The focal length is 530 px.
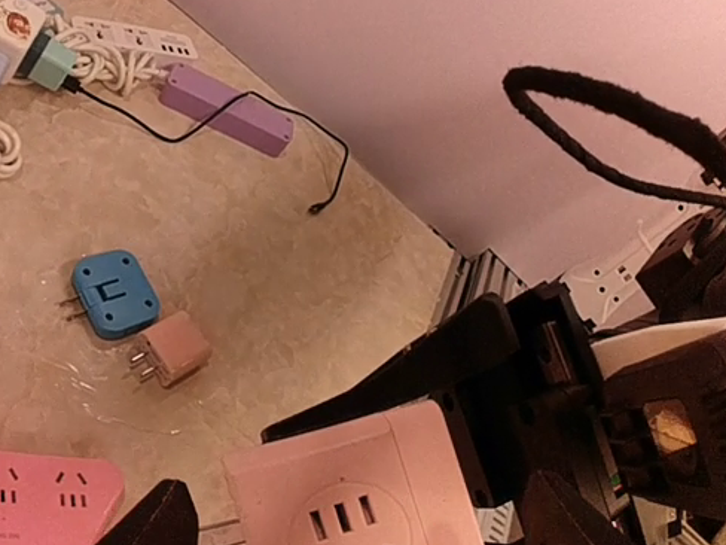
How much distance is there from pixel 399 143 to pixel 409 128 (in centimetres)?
2.9

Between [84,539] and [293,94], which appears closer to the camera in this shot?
[84,539]

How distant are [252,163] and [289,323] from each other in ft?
0.66

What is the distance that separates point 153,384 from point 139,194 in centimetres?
18.3

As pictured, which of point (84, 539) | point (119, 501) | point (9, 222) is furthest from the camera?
point (9, 222)

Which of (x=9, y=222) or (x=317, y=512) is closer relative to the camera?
(x=317, y=512)

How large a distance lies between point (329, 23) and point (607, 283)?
0.51 metres

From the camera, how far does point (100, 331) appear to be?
0.34m

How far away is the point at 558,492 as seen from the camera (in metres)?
0.08

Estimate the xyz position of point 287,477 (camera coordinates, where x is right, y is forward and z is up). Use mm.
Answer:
(-17, 117, -48)

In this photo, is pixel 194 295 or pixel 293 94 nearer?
pixel 194 295

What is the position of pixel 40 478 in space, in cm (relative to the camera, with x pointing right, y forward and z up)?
(-18.2, 24.5, -12.0)

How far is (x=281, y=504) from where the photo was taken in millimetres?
114

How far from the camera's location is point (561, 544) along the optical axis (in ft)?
0.25

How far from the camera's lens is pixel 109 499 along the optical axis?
26.3cm

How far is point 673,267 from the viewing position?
0.747ft

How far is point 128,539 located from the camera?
0.230ft

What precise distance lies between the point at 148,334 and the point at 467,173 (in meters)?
0.53

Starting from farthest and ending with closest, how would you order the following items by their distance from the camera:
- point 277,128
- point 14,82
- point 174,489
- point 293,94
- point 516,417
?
1. point 293,94
2. point 277,128
3. point 14,82
4. point 516,417
5. point 174,489

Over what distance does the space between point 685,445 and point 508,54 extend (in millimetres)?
633

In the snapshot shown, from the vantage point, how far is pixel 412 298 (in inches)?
24.20

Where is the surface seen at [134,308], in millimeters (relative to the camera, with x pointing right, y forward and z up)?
(-168, 364, -28)

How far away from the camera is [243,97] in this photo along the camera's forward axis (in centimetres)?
57.1
